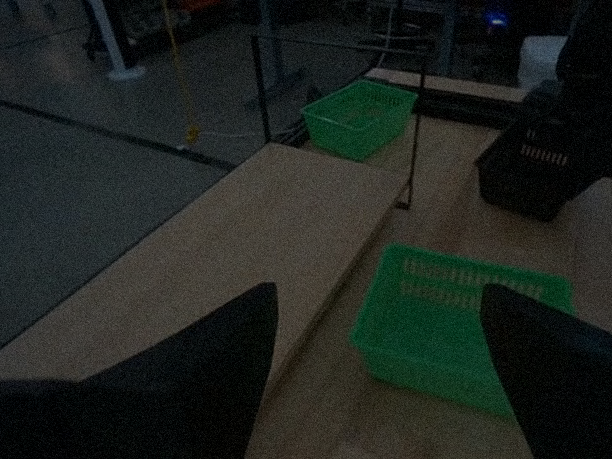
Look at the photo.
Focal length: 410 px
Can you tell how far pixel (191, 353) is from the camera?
0.07 meters.
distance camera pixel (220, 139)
2.52 meters.
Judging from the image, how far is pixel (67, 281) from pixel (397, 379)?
1.70 meters.
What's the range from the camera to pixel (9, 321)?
1.55 meters.
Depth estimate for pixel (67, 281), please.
1.69 meters.
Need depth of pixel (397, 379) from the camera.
0.30 meters.
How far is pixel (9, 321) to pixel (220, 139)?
1.40 meters.
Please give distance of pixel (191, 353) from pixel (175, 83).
3.53 meters.
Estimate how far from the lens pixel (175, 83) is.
3.27 meters.
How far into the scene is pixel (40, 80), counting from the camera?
3.50 meters.
